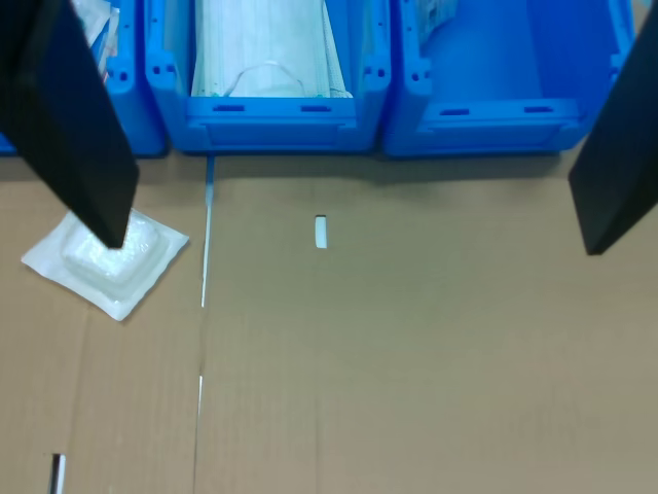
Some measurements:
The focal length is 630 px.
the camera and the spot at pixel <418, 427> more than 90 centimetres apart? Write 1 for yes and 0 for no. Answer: 0
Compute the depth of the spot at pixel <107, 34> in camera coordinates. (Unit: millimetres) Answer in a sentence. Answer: The range from the camera to the spot at pixel <107, 34> is 505 millimetres.
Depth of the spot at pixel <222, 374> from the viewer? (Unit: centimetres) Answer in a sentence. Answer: The spot at pixel <222, 374> is at a depth of 41.2 centimetres.
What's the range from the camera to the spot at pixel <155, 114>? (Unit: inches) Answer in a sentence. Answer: In camera coordinates, the spot at pixel <155, 114> has a depth of 17.1 inches.
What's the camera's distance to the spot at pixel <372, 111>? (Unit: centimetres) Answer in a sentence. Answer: Relative to the camera, the spot at pixel <372, 111> sits at a depth of 42.5 centimetres.
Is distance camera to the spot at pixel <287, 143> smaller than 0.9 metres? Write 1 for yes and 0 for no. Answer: 1
